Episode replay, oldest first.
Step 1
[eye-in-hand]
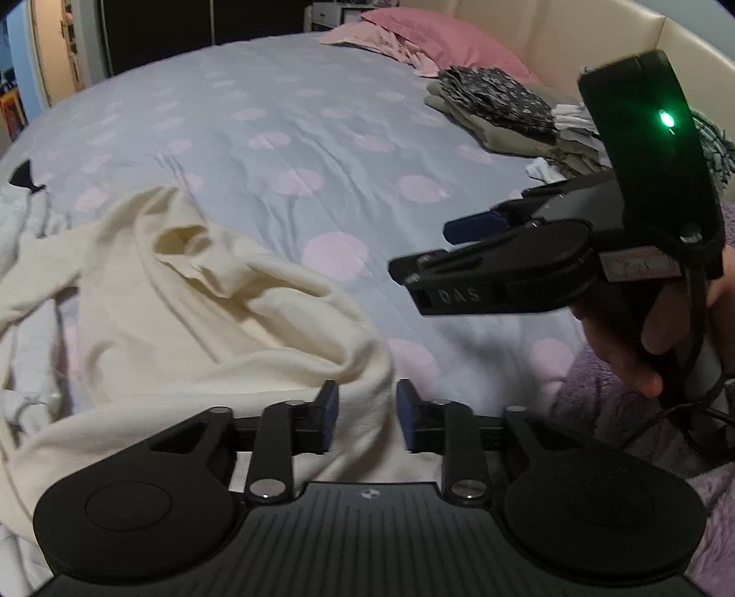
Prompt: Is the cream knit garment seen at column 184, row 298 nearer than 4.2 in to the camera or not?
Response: no

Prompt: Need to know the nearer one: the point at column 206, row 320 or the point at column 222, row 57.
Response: point at column 206, row 320

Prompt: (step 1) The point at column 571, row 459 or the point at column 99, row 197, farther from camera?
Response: point at column 99, row 197

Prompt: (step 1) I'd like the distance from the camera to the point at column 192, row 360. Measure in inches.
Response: 8.7

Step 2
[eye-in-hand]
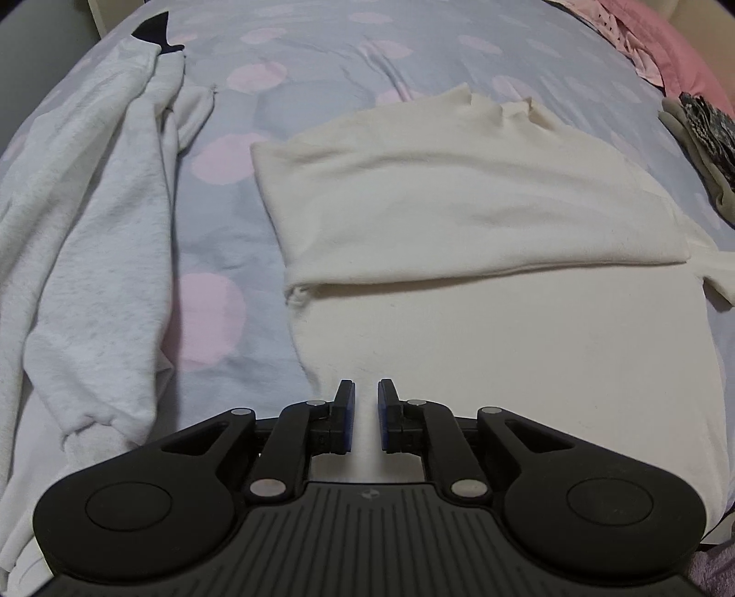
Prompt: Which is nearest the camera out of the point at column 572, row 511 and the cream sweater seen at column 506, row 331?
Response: point at column 572, row 511

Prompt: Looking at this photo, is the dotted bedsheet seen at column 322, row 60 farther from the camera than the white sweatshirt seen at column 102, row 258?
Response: yes

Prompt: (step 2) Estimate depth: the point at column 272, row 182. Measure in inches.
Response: 8.6

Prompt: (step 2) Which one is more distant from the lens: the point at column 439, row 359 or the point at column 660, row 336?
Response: point at column 660, row 336

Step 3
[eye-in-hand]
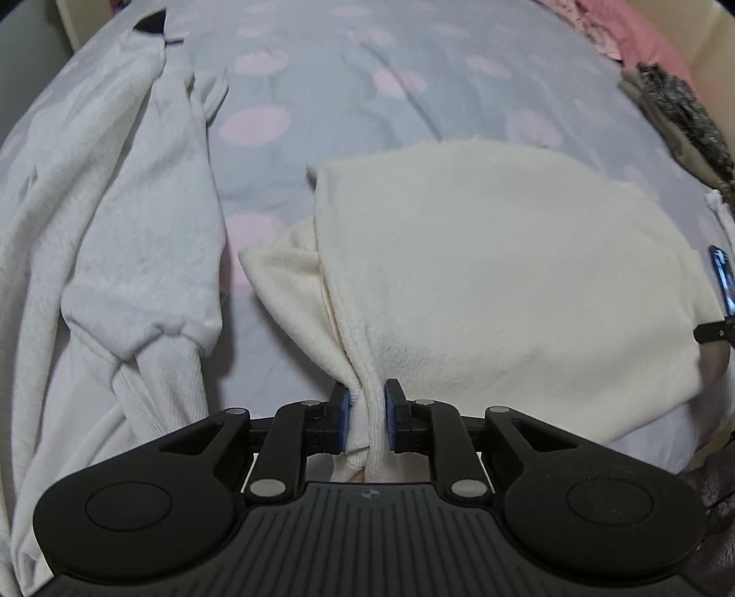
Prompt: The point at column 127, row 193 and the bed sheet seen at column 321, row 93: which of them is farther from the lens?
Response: bed sheet seen at column 321, row 93

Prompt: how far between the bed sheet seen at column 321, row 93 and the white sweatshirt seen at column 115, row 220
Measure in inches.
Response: 9.6

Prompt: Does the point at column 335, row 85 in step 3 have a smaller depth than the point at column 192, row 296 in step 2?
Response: no

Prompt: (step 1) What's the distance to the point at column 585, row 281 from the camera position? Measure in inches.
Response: 4.4

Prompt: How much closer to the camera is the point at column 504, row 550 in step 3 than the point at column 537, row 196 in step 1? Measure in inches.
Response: 5.7

